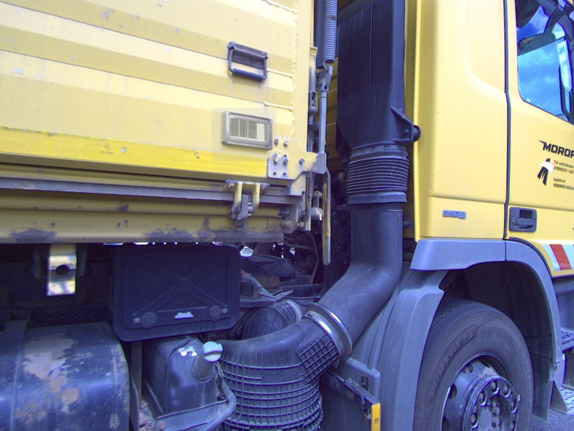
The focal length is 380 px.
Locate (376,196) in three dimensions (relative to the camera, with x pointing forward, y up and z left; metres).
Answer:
(1.60, 0.08, -0.38)

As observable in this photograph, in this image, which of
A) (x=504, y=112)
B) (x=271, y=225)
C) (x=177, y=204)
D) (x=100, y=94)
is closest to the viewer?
(x=177, y=204)

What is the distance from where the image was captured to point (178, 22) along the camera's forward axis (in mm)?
1042

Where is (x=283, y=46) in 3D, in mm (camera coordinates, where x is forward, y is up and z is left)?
(1157, 494, 9)

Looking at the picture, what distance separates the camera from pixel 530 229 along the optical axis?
6.64 feet

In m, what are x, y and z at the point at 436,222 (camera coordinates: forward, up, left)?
(1.61, -0.03, -0.63)

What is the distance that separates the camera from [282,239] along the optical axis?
285 centimetres

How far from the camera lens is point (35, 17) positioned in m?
1.11

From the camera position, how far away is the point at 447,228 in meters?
1.58

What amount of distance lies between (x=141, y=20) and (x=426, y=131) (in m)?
1.16

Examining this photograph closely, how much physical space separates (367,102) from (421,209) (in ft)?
1.82

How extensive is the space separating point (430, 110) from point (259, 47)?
0.74m

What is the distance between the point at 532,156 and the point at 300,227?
142 centimetres

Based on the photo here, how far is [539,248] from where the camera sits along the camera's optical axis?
2170mm

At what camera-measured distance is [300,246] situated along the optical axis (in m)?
2.63

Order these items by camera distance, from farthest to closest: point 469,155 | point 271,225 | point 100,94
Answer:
point 271,225, point 469,155, point 100,94

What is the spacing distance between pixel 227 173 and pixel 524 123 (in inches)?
61.3

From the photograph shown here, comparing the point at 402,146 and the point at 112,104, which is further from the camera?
the point at 402,146

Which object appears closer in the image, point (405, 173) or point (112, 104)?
point (112, 104)

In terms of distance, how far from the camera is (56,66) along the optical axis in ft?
3.76

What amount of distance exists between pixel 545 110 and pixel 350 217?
1312 mm

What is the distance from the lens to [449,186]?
1624 millimetres
